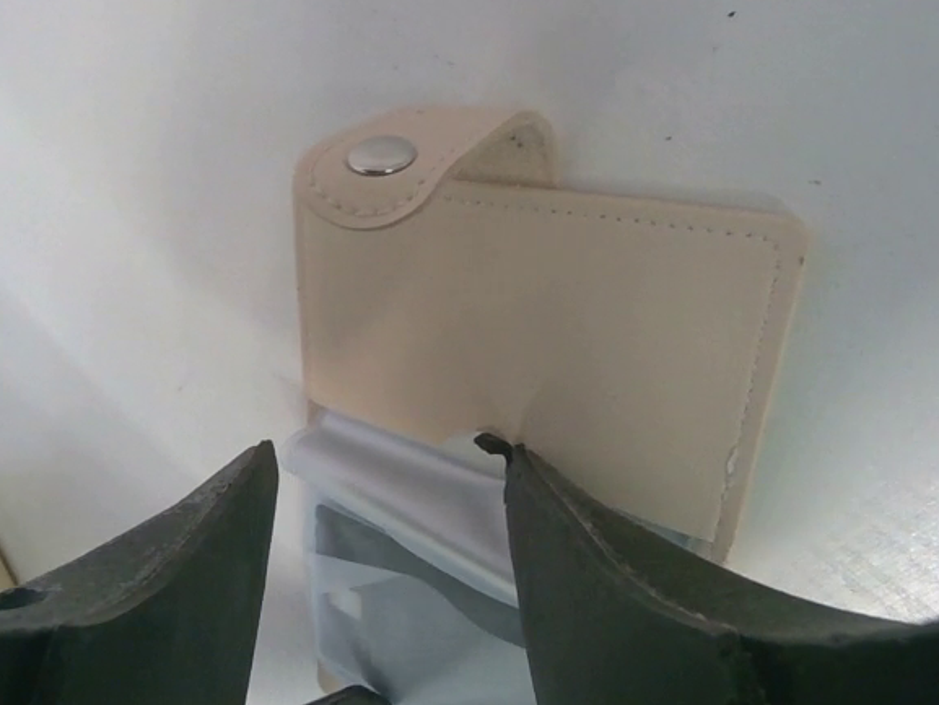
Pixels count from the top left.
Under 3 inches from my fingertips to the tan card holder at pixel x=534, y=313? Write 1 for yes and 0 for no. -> 1
